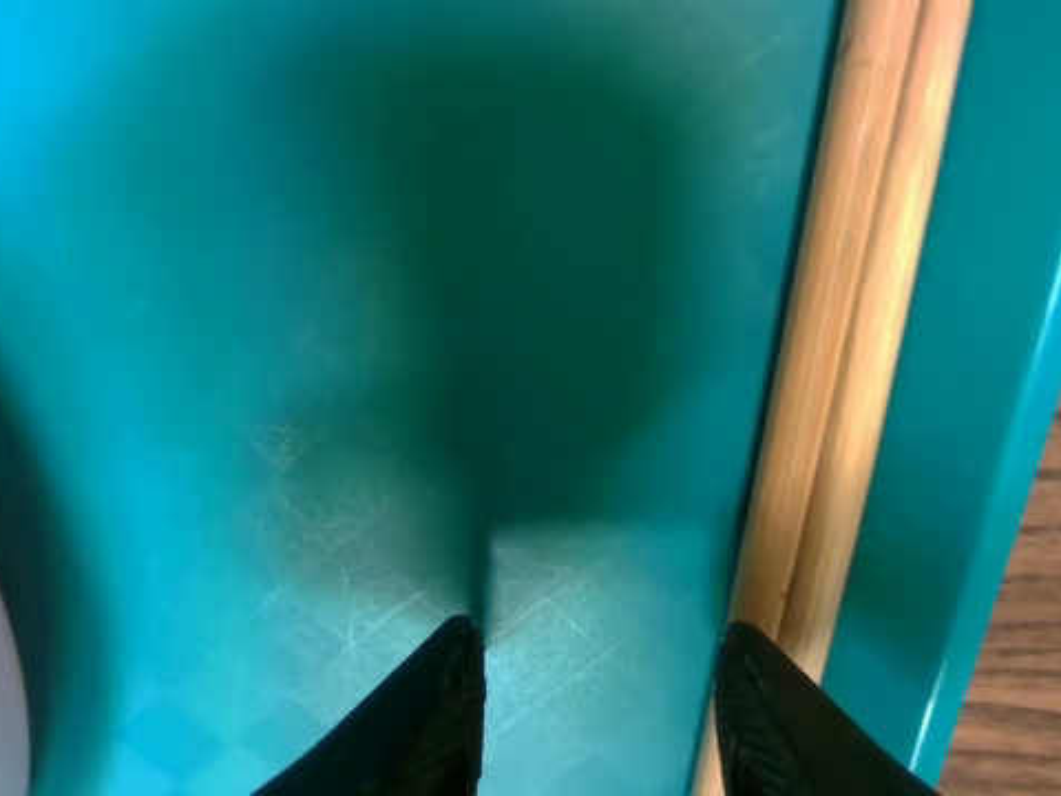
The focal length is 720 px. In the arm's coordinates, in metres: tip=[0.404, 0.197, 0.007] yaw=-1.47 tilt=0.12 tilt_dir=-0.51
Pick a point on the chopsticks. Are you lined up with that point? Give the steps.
Chopsticks: pixel (852, 332)
Going straight down, the gripper lands at: (591, 615)
Offset right in the image ≈ 0.031 m
Offset up in the image ≈ 0.043 m
Image right, in the arm's axes = (cos(yaw), sin(yaw)) = (cos(-1.47), sin(-1.47)) = (0.101, -0.995)
Image up, in the arm's axes = (-sin(yaw), cos(yaw)) = (0.995, 0.101)
Move = offset right × image right + offset up × image up = 0.031 × (0.101, -0.995) + 0.043 × (0.995, 0.101) = (0.046, -0.027) m
Target = tip + move = (0.404, 0.197) + (0.046, -0.027) = (0.450, 0.170) m
Length of the move = √(0.046² + (-0.027)²) = 0.053 m
Lined up (within 0.02 m)? 0.053 ≥ 0.02, so no
